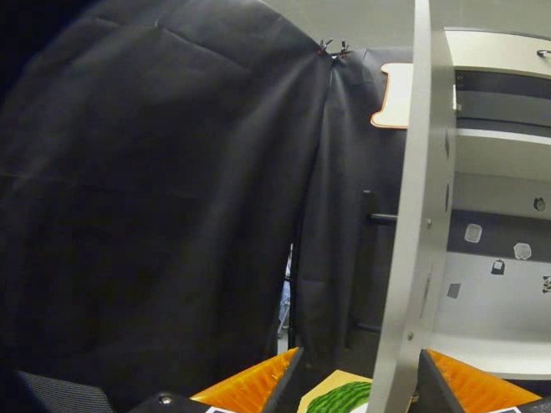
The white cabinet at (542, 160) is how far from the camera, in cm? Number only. 31.8
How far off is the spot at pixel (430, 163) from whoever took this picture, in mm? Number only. 144
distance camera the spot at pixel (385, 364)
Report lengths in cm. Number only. 12.9
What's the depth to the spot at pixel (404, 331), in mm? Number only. 129
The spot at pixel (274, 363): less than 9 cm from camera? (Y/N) N
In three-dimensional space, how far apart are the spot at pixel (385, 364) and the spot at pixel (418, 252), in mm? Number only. 85
